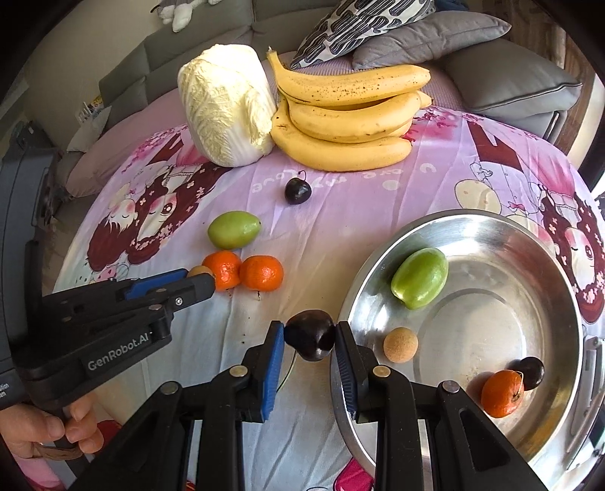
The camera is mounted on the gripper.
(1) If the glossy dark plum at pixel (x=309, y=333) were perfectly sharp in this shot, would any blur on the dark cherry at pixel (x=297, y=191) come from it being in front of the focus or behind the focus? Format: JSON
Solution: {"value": "behind the focus"}
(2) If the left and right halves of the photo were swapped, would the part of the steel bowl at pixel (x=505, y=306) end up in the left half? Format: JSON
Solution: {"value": "yes"}
